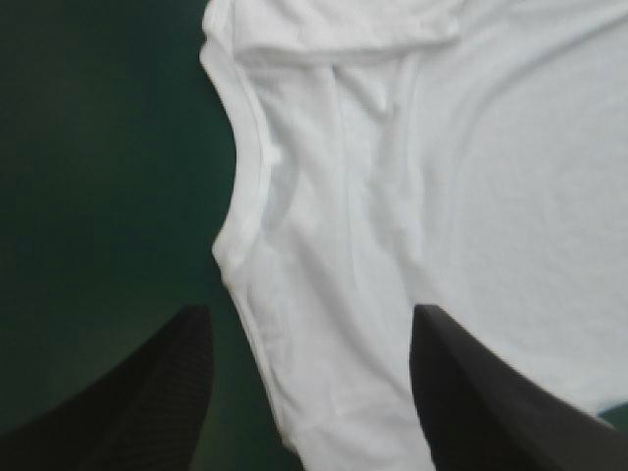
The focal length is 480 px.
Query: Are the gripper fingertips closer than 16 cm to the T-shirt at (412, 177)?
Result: No
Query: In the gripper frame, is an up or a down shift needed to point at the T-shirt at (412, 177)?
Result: Down
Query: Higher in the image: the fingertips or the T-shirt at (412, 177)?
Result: The T-shirt at (412, 177)
